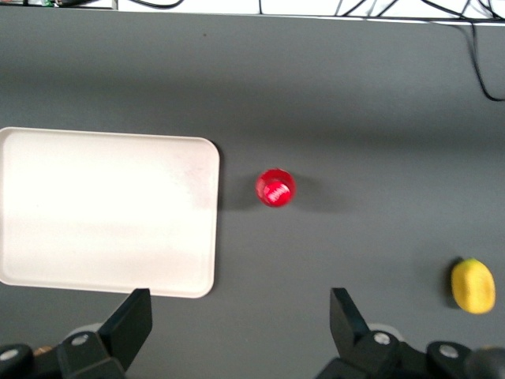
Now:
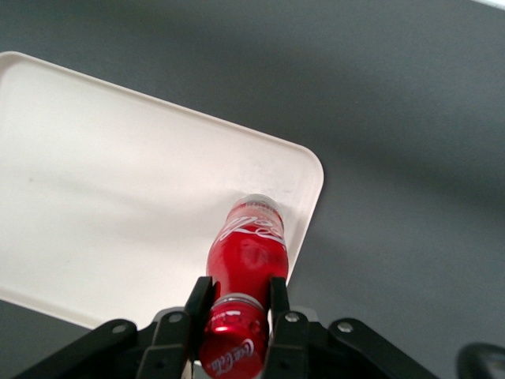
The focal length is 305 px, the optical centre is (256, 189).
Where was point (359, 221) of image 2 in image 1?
[253, 176]
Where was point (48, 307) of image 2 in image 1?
[69, 286]
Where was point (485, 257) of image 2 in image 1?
[344, 178]
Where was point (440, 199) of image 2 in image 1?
[302, 148]
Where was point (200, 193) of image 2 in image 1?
[146, 185]
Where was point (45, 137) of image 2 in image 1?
[39, 176]
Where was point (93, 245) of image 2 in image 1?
[87, 238]
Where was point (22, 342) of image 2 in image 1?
[59, 313]
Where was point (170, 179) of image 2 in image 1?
[124, 181]
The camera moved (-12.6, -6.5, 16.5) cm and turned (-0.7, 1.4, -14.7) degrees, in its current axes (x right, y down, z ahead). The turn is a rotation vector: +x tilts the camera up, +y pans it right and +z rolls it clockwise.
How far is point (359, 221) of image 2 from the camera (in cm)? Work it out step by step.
Match in image 1: (253, 176)
Lens distortion: small
Without the rotation = (253, 176) rotated by (0.7, -1.4, 14.7) degrees = (249, 171)
Disparity in x = 249 - 359 = -110 px
Pixels from centre = 249 - 256 = -7 px
Depth = (focal length * move right - pixels from centre * move ahead) / disparity = (305 * (-12.6) - (-7) * 16.5) / (-110) = (-3843 - (-115.5)) / (-110) = -3727.5 / (-110) = 33.9 cm
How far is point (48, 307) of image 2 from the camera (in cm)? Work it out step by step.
Match in image 1: (69, 286)
Lens distortion: small
Without the rotation = (69, 286) rotated by (0.7, -1.4, 14.7) degrees = (41, 231)
Disparity in y = 231 - 307 = -76 px
Pixels from centre = 231 - 189 = 42 px
Depth = (focal length * move down - pixels from centre * move ahead) / disparity = (305 * (-6.5) - 42 * 16.5) / (-76) = (-1982.5 - 693) / (-76) = -2675.5 / (-76) = 35.2 cm
